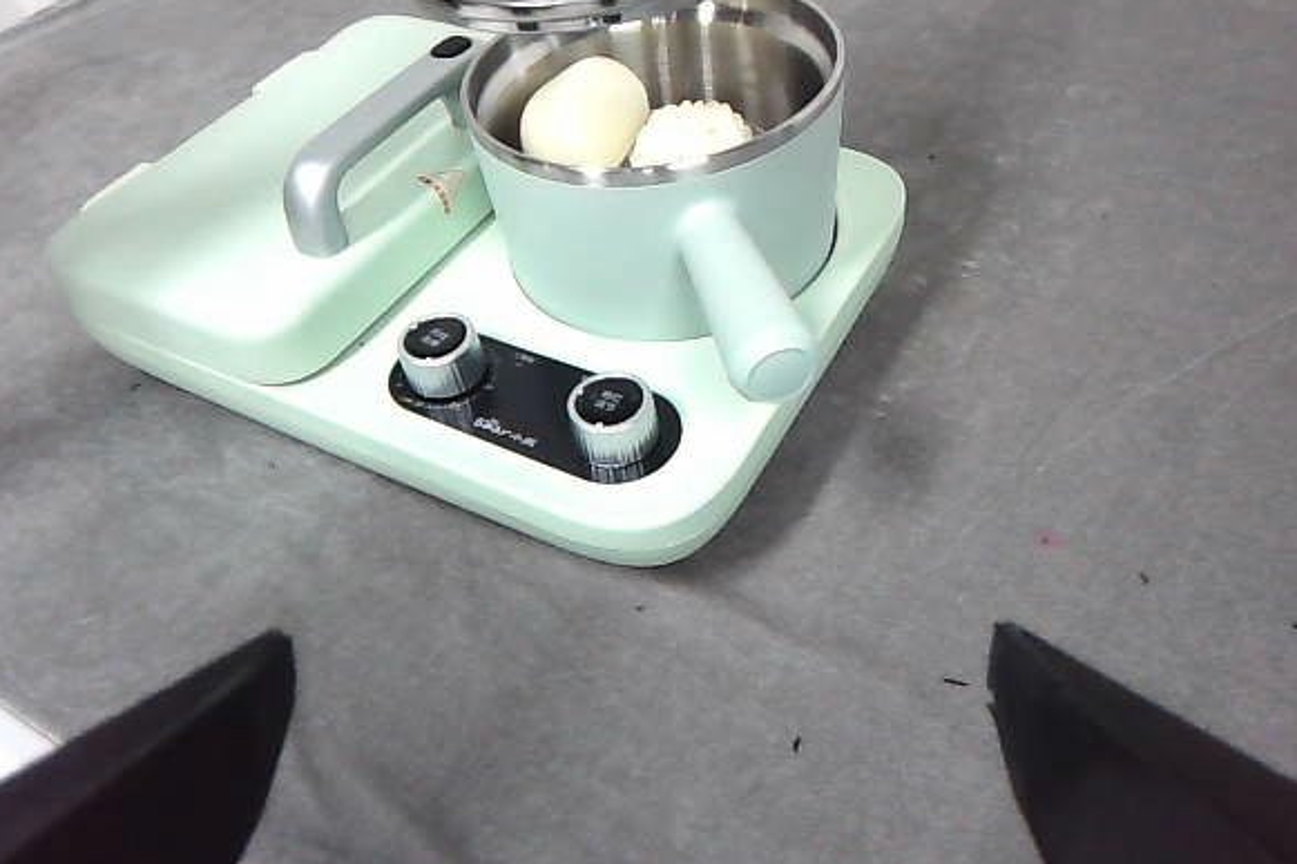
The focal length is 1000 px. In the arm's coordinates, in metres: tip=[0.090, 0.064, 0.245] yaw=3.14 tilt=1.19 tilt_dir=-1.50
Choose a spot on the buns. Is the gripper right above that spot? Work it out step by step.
Buns: pixel (635, 117)
Where the gripper would land: below the picture
Error right in the picture ≈ -0.022 m
Error up in the picture ≈ 0.338 m
Picture right, in the arm's axes = (cos(yaw), sin(yaw)) = (cos(3.14), sin(3.14)) = (-1.000, 0.002)
Picture up, in the arm's axes = (-sin(yaw), cos(yaw)) = (-0.002, -1.000)
Move = error right * picture right + error up * picture up = -0.022 * (-1.000, 0.002) + 0.338 * (-0.002, -1.000) = (0.021, -0.338) m
Target = tip + move = (0.090, 0.064) + (0.021, -0.338) = (0.111, -0.274) m
Distance to move = sqrt(0.021^2 + (-0.338)^2) = 0.339 m
Lined up (within 0.02 m)? 0.339 >= 0.02, so no
